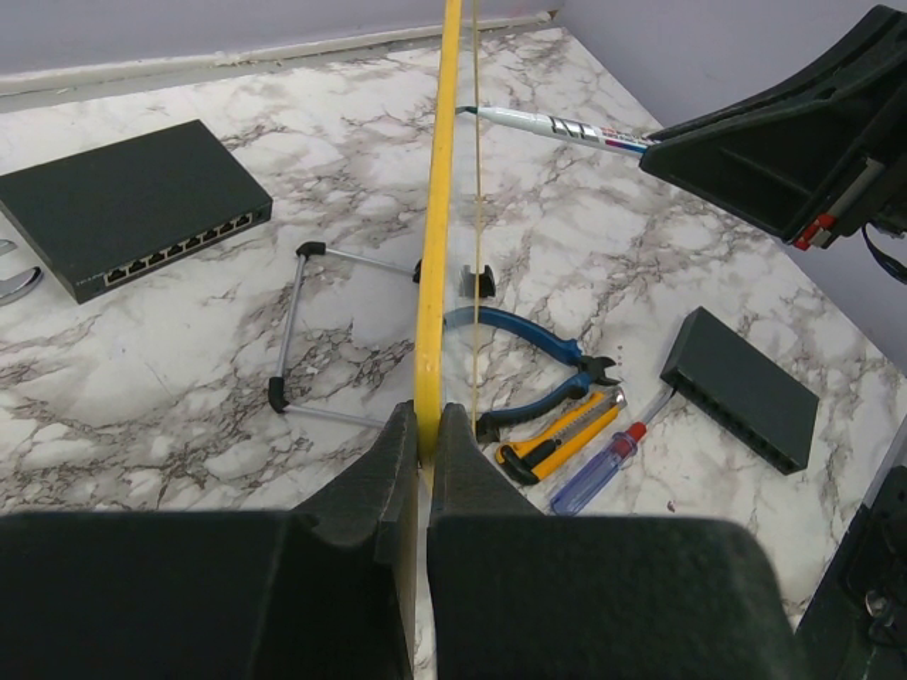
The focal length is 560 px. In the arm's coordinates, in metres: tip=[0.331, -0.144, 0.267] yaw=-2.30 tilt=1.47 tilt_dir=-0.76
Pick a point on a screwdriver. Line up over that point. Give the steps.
Screwdriver: at (590, 480)
Going straight down, the gripper lands at: (433, 417)
Error right in the image ≈ 0.203 m
Error up in the image ≈ 0.088 m (measured parallel to the ground, though from here the point appears below the landing spot)
Image right, in the arm's axes = (cos(yaw), sin(yaw)) = (cos(-2.30), sin(-2.30)) = (-0.666, -0.746)
Image up, in the arm's axes = (-sin(yaw), cos(yaw)) = (0.746, -0.666)
Move = error right · image right + error up · image up = 0.203 · (-0.666, -0.746) + 0.088 · (0.746, -0.666) = (-0.070, -0.210) m
New position = tip + move = (0.331, -0.144) + (-0.070, -0.210) = (0.261, -0.354) m
Distance to move = √((-0.070)² + (-0.210)²) = 0.221 m
Already lined up (within 0.02 m)? 0.221 ≥ 0.02, so no
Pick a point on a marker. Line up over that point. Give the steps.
Marker: at (546, 126)
Going straight down, the gripper lands at: (433, 417)
Error right in the image ≈ 0.059 m
Error up in the image ≈ 0.176 m
Image right, in the arm's axes = (cos(yaw), sin(yaw)) = (cos(-2.30), sin(-2.30)) = (-0.666, -0.746)
Image up, in the arm's axes = (-sin(yaw), cos(yaw)) = (0.746, -0.666)
Move = error right · image right + error up · image up = 0.059 · (-0.666, -0.746) + 0.176 · (0.746, -0.666) = (0.092, -0.161) m
New position = tip + move = (0.331, -0.144) + (0.092, -0.161) = (0.423, -0.305) m
Distance to move = √(0.092² + (-0.161)²) = 0.185 m
Already lined up (within 0.02 m)? 0.185 ≥ 0.02, so no
